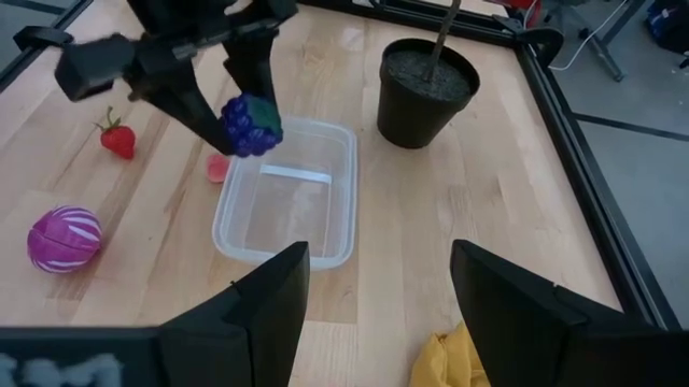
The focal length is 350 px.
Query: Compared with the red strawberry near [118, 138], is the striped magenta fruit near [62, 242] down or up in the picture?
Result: down
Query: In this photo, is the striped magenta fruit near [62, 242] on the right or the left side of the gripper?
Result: left
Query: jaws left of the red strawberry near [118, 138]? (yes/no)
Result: no
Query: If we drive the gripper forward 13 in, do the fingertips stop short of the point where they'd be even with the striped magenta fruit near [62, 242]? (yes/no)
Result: no
